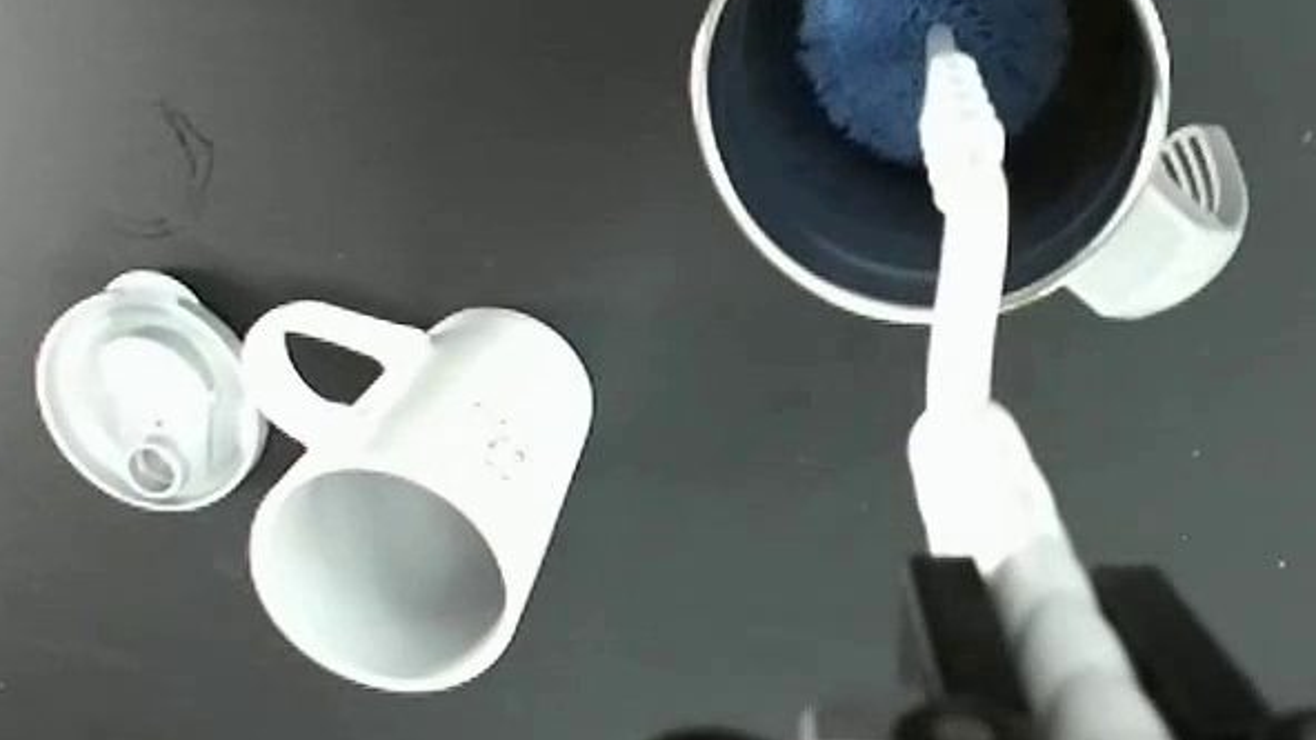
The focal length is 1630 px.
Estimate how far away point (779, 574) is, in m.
0.63
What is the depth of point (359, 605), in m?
0.53
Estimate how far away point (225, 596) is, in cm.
67.7
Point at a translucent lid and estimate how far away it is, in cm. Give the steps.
Location: (152, 392)
Edge pixels: (85, 298), (219, 499)
Span in the image = √((219 - 85)² + (499 - 298)²) = 242 px
True span ≈ 8.8 cm
Distance = focal length × true span / span in the image = 1630 × 8.8 / 242 = 59.3 cm
